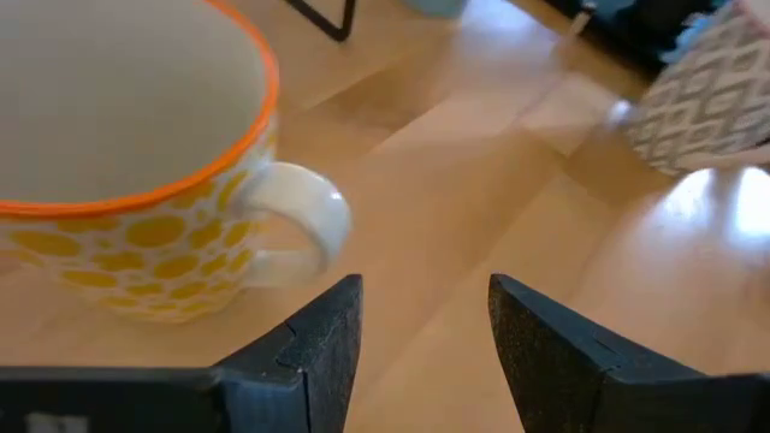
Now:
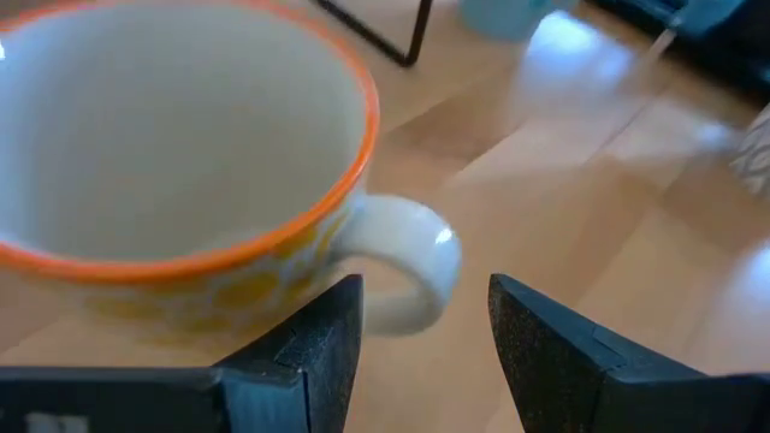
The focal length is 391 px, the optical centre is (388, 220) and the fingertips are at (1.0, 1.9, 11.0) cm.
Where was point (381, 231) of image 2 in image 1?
[281, 189]
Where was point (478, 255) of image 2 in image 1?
[393, 216]
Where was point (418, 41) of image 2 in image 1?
[349, 17]
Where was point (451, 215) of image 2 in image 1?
[374, 180]
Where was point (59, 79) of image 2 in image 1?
out of view
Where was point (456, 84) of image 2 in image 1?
[388, 57]
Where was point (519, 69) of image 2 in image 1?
[448, 44]
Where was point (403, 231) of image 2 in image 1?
[299, 189]
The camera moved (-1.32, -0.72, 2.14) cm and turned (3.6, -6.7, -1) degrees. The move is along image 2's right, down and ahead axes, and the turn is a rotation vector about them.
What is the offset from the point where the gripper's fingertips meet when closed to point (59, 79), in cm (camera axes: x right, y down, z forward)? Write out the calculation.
Same point in image 1: out of view, so can't triangulate
Depth by eye: about 9.0 cm
Right of the camera: about -7.7 cm
Down from the camera: about -3.3 cm
From the fingertips = (right, down, depth) - fingertips = (-7.7, -3.3, 9.0) - (1.0, 1.9, 11.0) = (-8.7, -5.2, -2.0) cm
If I closed now, would that point be between the fingertips? no
